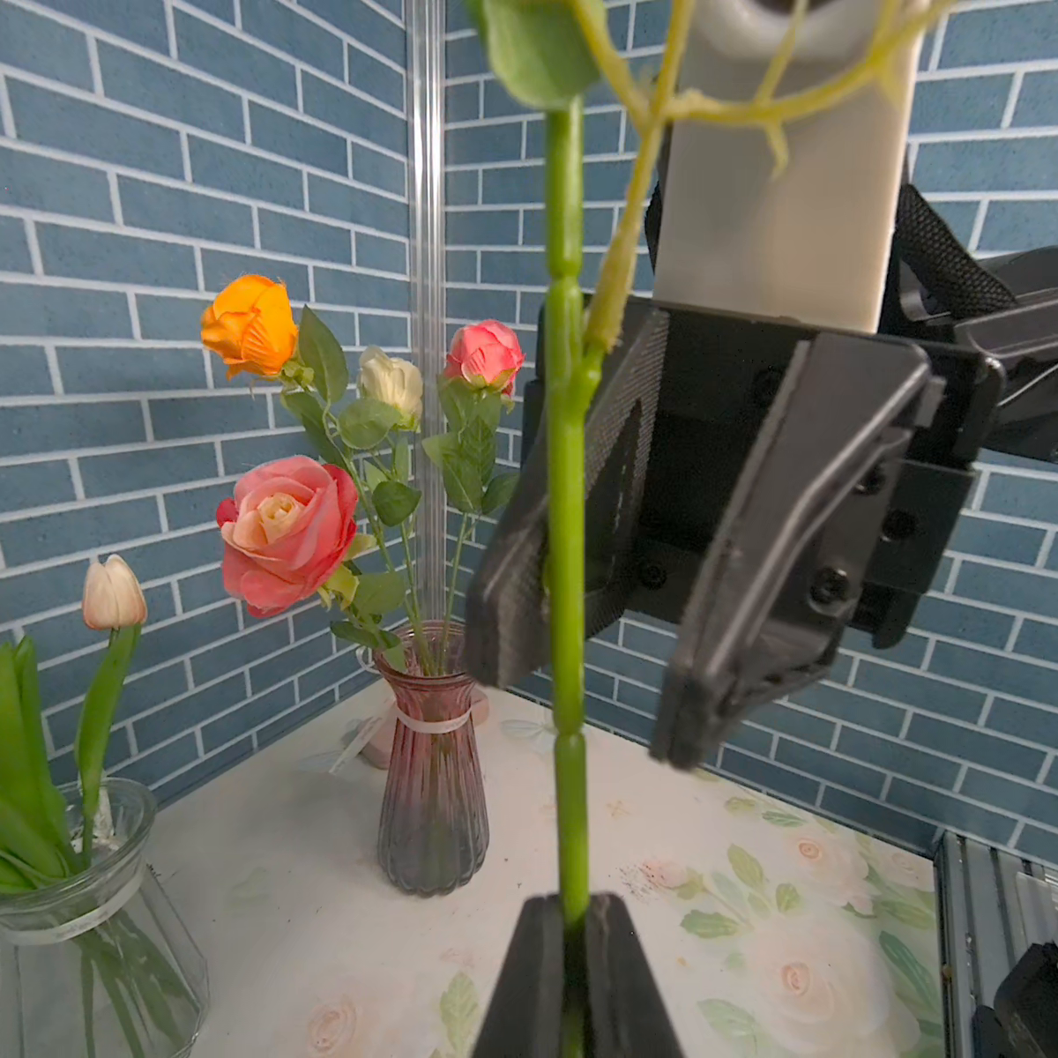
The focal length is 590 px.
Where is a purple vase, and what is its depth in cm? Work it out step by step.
Pixel: (435, 828)
Opposite edges: (429, 624), (434, 894)
Size in the image = sqrt((434 - 429)^2 + (894 - 624)^2) = 270 px
True size ≈ 22.7 cm
Depth = focal length * true size / size in the image = 590 * 22.7 / 270 = 49.6 cm
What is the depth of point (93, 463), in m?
0.51
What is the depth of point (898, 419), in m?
0.10
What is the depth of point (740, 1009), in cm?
46.9
